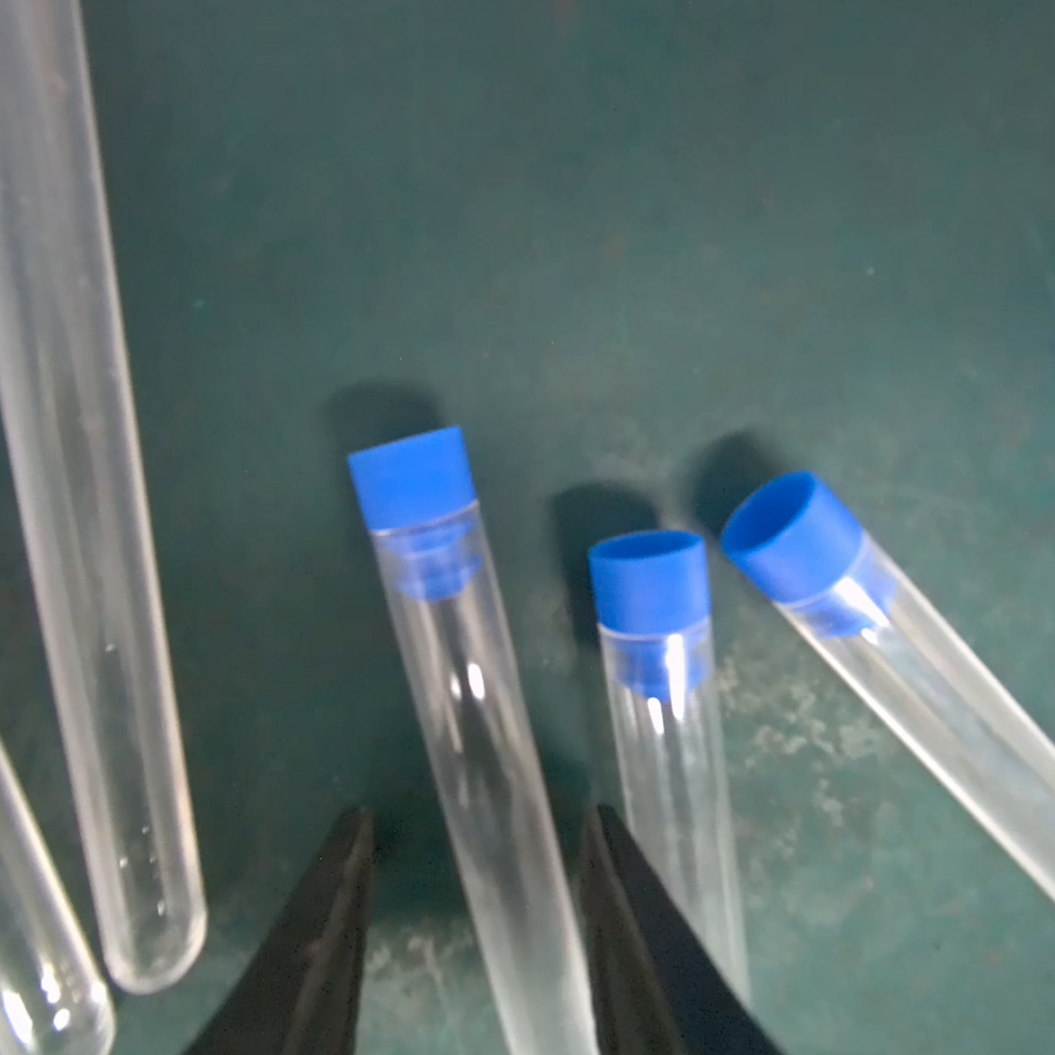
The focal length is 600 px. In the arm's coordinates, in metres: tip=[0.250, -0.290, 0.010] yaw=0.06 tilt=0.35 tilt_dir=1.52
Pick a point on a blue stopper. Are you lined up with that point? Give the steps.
Blue stopper: pixel (412, 480)
Going straight down, the gripper lands at: (480, 856)
Error right in the image ≈ -0.010 m
Error up in the image ≈ 0.057 m
Image right, in the arm's axes = (cos(yaw), sin(yaw)) = (cos(0.06), sin(0.06)) = (0.998, 0.060)
Image up, in the arm's axes = (-sin(yaw), cos(yaw)) = (-0.060, 0.998)
Move = error right · image right + error up · image up = -0.010 · (0.998, 0.060) + 0.057 · (-0.060, 0.998) = (-0.013, 0.056) m
Goal = tip + move = (0.250, -0.290) + (-0.013, 0.056) = (0.237, -0.234) m
Length of the move = √((-0.013)² + 0.056²) = 0.057 m
Lined up (within 0.02 m)? 0.057 ≥ 0.02, so no
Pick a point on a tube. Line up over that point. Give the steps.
Tube: pixel (466, 701)
Going straight down, the gripper lands at: (480, 856)
Error right in the image ≈ -0.002 m
Error up in the image ≈ 0.026 m
Image right, in the arm's axes = (cos(yaw), sin(yaw)) = (cos(0.06), sin(0.06)) = (0.998, 0.060)
Image up, in the arm's axes = (-sin(yaw), cos(yaw)) = (-0.060, 0.998)
Move = error right · image right + error up · image up = -0.002 · (0.998, 0.060) + 0.026 · (-0.060, 0.998) = (-0.004, 0.026) m
Goal = tip + move = (0.250, -0.290) + (-0.004, 0.026) = (0.246, -0.264) m
Length of the move = √((-0.004)² + 0.026²) = 0.026 m
Lined up to begin with (within 0.02 m)? 0.026 ≥ 0.02, so no
